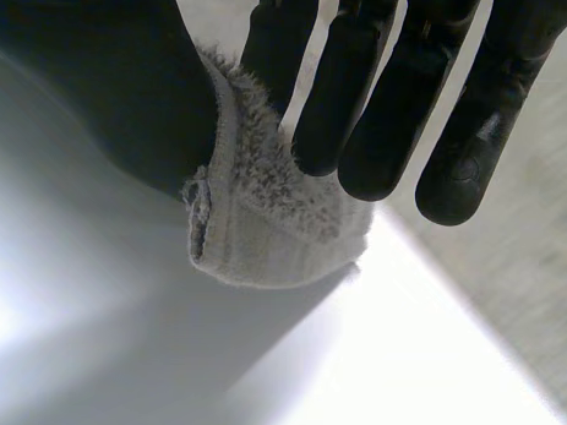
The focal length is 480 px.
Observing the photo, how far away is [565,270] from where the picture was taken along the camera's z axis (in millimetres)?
502

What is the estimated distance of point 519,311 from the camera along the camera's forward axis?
52.8 cm

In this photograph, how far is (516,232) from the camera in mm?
521

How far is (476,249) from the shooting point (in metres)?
0.543

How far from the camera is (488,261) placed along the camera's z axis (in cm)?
53.9

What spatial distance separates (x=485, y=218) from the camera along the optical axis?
535 mm

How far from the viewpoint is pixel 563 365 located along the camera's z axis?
51.3 centimetres

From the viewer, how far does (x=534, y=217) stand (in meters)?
0.510
